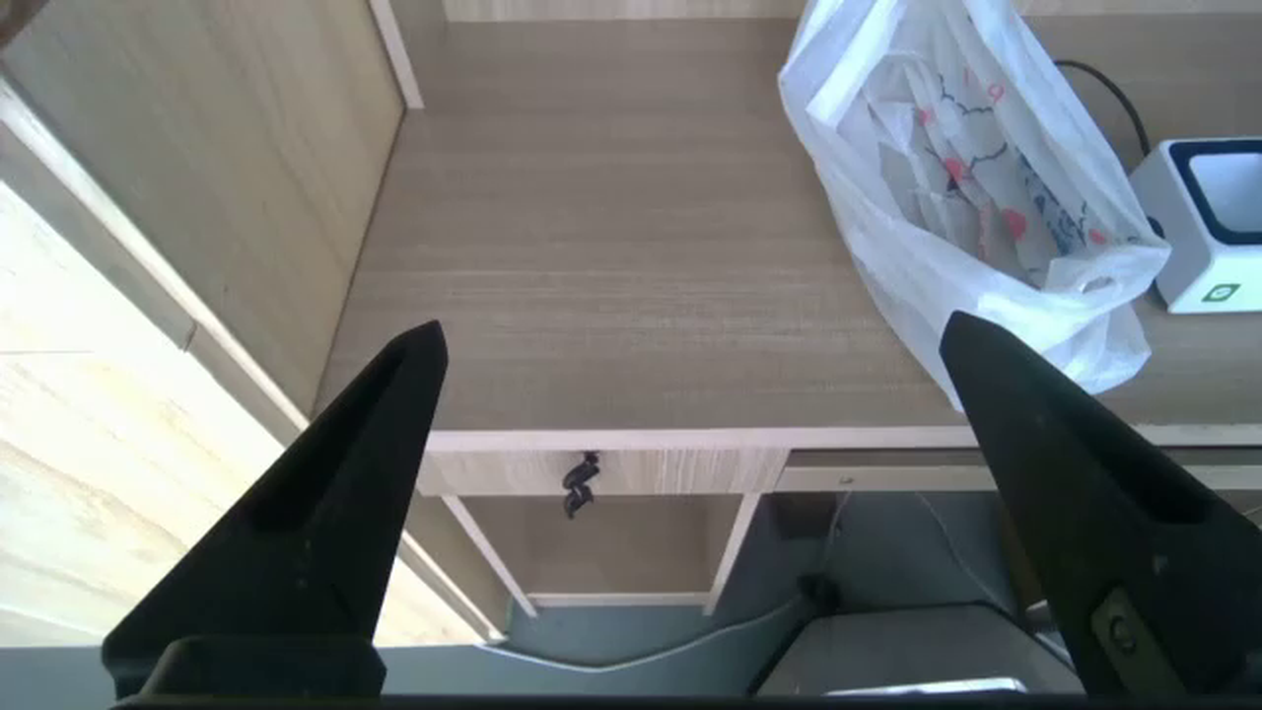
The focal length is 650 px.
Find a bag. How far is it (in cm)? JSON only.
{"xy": [975, 168], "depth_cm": 50.4}
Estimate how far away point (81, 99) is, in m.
0.24
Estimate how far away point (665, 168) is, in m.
0.53
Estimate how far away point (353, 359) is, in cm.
42.9
